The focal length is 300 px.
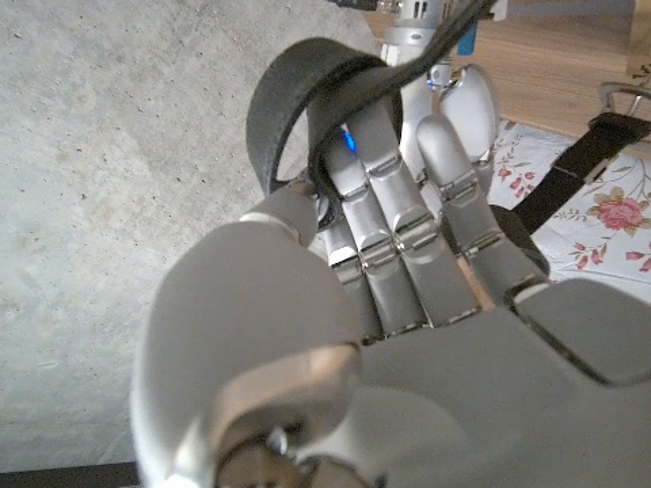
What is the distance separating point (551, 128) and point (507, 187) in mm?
127

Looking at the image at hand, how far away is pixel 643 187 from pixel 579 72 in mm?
210

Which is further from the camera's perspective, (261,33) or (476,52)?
(261,33)

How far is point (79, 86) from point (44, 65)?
0.049m

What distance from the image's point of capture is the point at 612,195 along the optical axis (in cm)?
49.6

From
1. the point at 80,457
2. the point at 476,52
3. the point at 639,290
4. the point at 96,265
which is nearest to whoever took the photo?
the point at 639,290

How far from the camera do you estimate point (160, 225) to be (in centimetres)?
78.9

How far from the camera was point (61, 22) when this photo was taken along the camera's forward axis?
1.863 ft

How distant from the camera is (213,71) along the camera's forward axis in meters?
0.701

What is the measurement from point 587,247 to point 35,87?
3.318 feet

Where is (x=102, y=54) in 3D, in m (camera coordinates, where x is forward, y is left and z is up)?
(0.609, 0.416, 0.325)

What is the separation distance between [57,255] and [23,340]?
0.741ft

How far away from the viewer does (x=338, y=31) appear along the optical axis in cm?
78.9

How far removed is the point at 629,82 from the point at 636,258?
261 mm

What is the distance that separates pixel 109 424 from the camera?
3.163 feet

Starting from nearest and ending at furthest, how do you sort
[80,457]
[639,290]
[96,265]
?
[639,290] < [96,265] < [80,457]

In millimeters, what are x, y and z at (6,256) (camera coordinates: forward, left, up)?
(674, 663, -27)

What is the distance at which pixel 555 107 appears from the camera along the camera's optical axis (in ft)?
1.767

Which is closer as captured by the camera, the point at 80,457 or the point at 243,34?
the point at 243,34

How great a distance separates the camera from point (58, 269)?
72.8 cm

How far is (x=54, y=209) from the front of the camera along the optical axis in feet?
2.222

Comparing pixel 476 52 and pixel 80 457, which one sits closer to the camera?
pixel 476 52

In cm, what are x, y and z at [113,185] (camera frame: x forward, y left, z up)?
(70.6, 46.7, 11.8)
